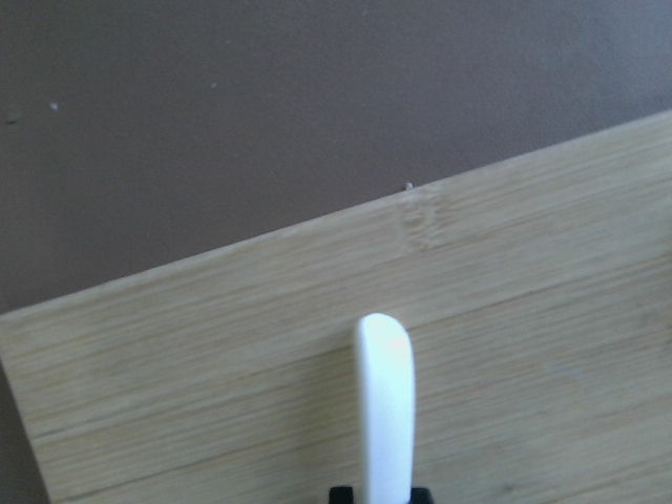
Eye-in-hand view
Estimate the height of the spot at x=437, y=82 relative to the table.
around 0.0 centimeters
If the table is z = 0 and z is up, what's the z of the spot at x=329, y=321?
around 1.7 centimeters
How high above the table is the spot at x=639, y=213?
around 1.7 centimeters
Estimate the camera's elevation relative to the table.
around 16.9 centimeters
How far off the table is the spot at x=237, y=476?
around 1.7 centimeters
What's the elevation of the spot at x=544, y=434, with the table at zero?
around 1.7 centimeters
